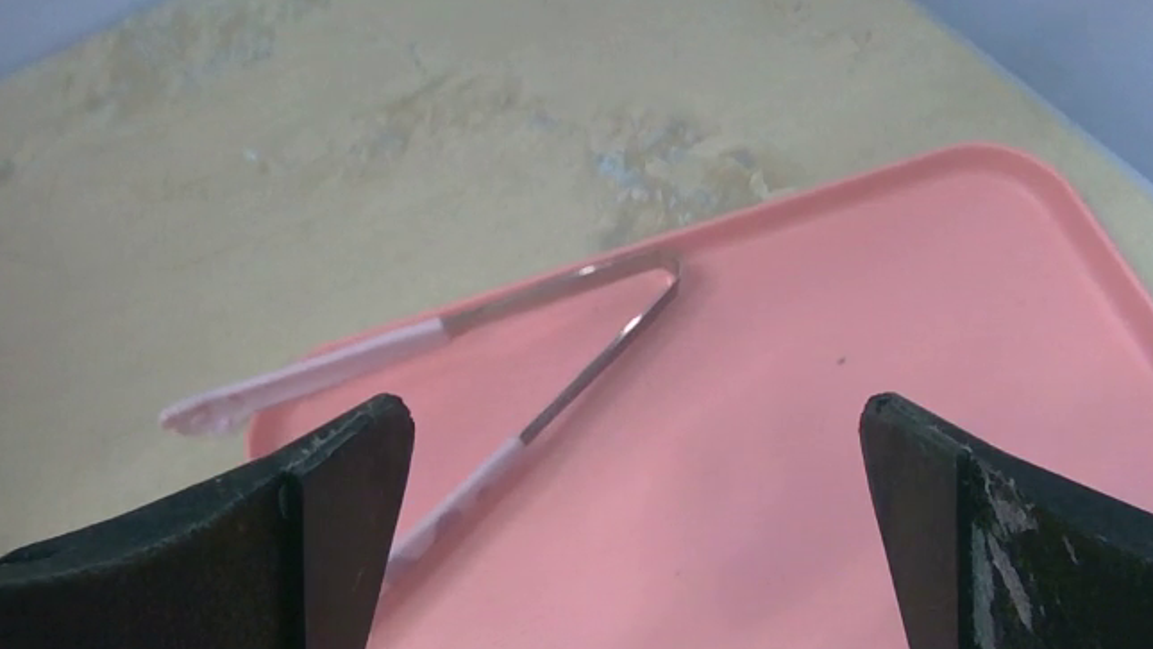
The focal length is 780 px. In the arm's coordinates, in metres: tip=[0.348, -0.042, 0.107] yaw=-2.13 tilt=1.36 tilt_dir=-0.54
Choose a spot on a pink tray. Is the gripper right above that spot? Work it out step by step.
Pink tray: at (658, 608)
Going straight down, the gripper lands at: (676, 533)
Offset right in the image ~ -0.006 m
Offset up in the image ~ -0.023 m
Image right, in the arm's axes = (cos(yaw), sin(yaw)) = (cos(-2.13), sin(-2.13)) = (-0.531, -0.848)
Image up, in the arm's axes = (-sin(yaw), cos(yaw)) = (0.848, -0.531)
Move = offset right * image right + offset up * image up = -0.006 * (-0.531, -0.848) + (-0.023) * (0.848, -0.531) = (-0.016, 0.017) m
Target = tip + move = (0.348, -0.042) + (-0.016, 0.017) = (0.332, -0.025) m
Distance to move = sqrt((-0.016)**2 + 0.017**2) = 0.023 m
Lined up (within 0.02 m)? 0.023 >= 0.02, so no
